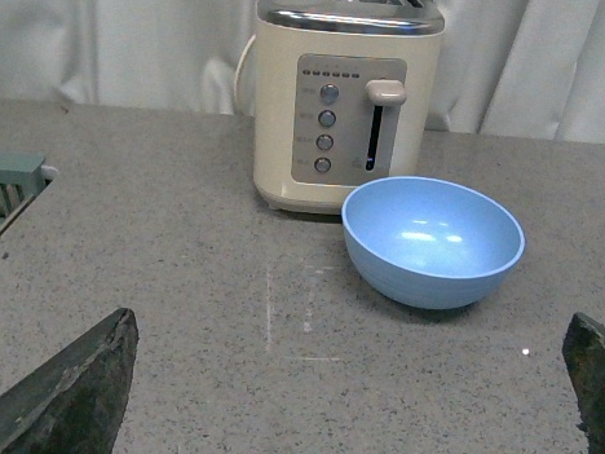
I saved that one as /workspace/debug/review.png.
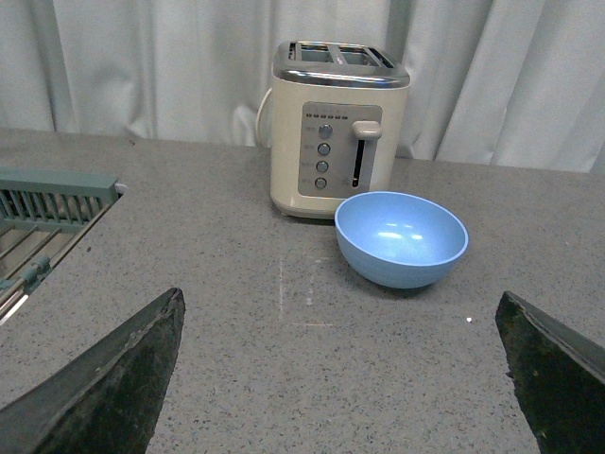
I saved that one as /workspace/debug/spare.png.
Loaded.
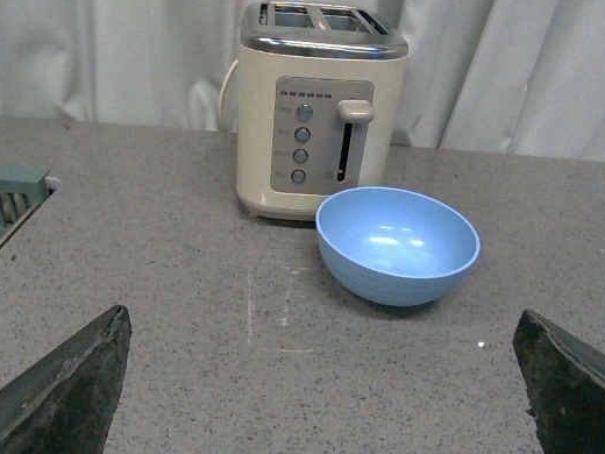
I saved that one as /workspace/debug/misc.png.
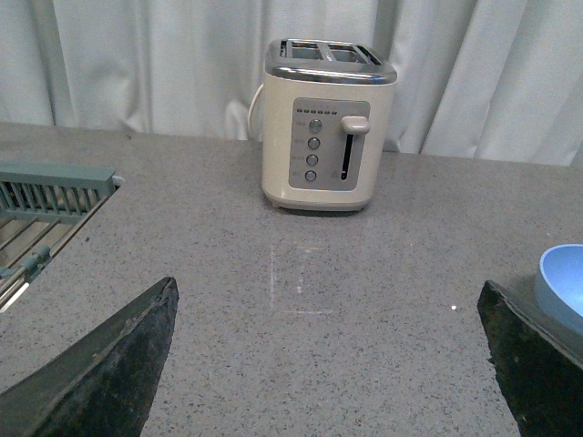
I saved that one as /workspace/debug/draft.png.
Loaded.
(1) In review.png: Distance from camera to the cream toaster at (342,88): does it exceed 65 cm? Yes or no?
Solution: No
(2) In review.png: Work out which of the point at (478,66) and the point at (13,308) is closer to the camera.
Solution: The point at (13,308)
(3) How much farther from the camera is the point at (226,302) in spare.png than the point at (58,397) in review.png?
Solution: 29 cm
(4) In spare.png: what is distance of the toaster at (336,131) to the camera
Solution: 41 cm
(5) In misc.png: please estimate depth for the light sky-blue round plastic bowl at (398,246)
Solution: 45 cm
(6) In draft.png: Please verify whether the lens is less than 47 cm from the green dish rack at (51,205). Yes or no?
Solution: No
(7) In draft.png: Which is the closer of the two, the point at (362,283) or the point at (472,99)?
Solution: The point at (362,283)
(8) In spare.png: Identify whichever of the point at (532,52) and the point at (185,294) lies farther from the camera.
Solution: The point at (532,52)
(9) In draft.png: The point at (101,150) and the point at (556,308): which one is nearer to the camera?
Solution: The point at (556,308)
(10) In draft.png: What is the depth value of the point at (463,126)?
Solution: 66 cm
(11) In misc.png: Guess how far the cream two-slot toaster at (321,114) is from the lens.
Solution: 42 cm
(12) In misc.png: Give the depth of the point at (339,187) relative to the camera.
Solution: 46 cm
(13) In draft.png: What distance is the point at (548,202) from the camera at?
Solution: 57 cm
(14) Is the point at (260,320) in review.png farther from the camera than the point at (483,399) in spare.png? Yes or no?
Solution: Yes
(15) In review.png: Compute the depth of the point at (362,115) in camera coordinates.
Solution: 42 cm
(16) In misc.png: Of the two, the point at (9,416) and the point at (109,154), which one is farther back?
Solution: The point at (109,154)
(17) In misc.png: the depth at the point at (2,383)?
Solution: 29 cm
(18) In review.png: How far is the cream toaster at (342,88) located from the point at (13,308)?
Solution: 30 cm
